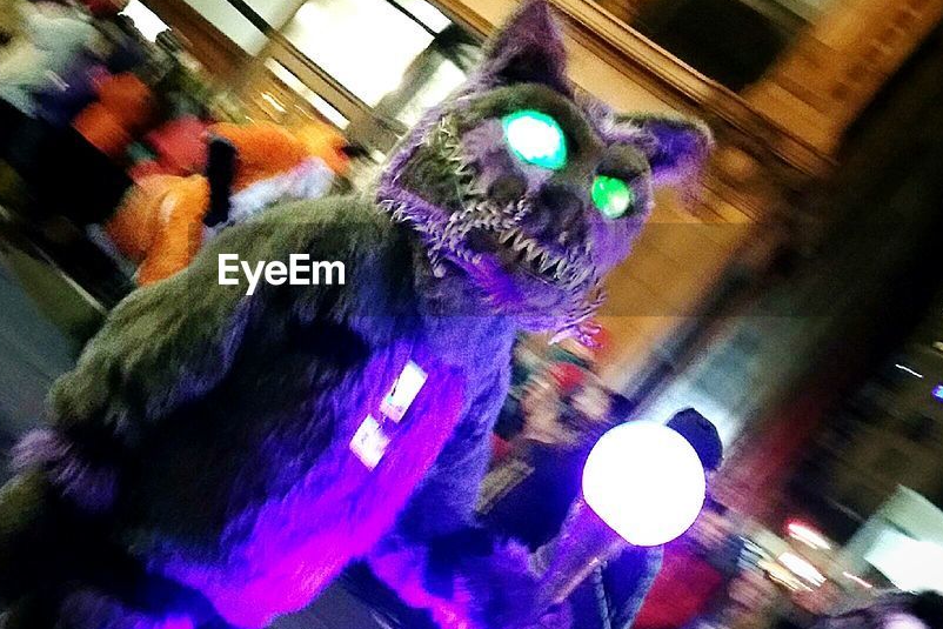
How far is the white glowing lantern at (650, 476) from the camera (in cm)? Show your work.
Opposite edges: (643, 420), (643, 547)
True span ≈ 23.3 cm
Apparent span = 547 − 420 = 127 px
Focal length ≈ 970 px
Depth = focal length × true span / apparent span = 970 × 23.3 / 127 = 178.0 cm
